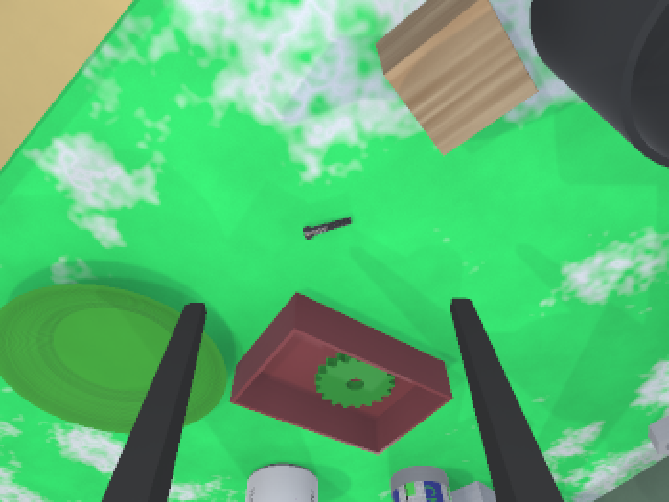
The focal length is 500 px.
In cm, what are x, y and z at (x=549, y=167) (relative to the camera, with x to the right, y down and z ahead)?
(11.6, -4.5, 27.1)

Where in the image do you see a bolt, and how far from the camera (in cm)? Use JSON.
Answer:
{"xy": [326, 227], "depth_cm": 28.5}

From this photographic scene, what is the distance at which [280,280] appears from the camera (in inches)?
12.44

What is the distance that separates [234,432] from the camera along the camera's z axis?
1.364 feet

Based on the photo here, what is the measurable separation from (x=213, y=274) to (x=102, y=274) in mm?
69

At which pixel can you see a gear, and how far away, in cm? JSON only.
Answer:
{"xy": [347, 389], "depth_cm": 36.7}

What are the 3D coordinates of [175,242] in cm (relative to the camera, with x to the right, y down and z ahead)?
(-9.4, -0.5, 29.7)

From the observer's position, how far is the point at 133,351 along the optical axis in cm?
34.8

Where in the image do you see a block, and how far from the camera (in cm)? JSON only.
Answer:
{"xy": [455, 64], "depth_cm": 19.4}

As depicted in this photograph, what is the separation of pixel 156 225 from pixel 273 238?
0.221ft

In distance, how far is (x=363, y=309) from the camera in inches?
13.09

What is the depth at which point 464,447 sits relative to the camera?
43.7 centimetres

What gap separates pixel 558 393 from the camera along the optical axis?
0.392 m

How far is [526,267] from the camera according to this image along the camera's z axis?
313 millimetres

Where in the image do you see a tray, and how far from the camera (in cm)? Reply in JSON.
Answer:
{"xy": [303, 361], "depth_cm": 35.8}

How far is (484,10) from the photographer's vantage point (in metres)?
0.183

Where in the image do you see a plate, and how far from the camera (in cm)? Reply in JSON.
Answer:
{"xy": [94, 355], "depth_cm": 34.9}
